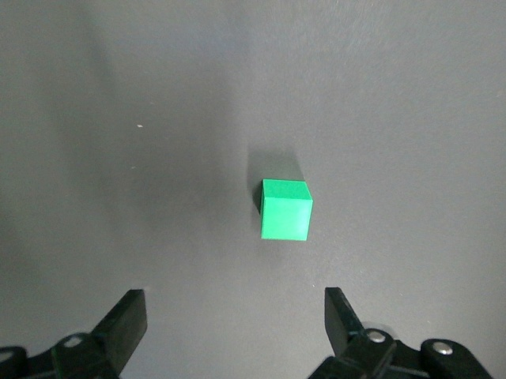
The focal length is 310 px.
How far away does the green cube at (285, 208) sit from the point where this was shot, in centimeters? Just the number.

21.9

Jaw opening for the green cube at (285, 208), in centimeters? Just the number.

3.7

